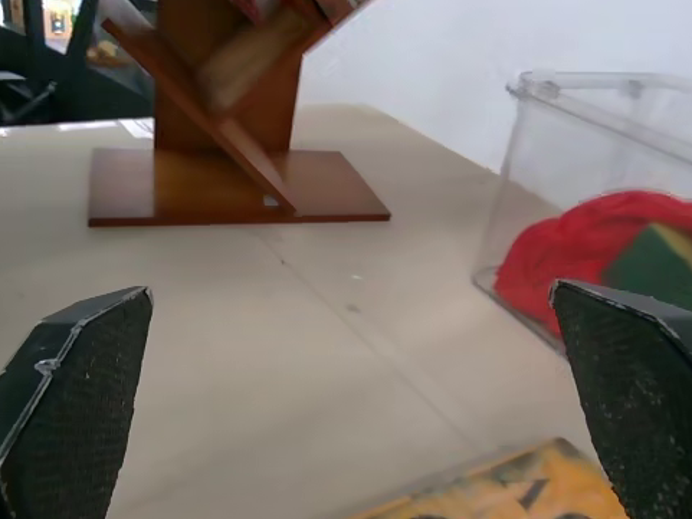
Find the real distance, not the image one, between the spot at 461,163 and the spot at 649,393.
A: 1338 millimeters
B: 675 millimeters
B

The spot at 662,467 to the spot at 592,360, how far?
20 millimeters

Out of the spot at 461,163 and the spot at 649,393, which is closer in?
A: the spot at 461,163
B: the spot at 649,393
B

How far is the spot at 678,86 away from the spot at 652,331?
A: 843 millimeters
B: 532 millimeters
C: 336 millimeters
B

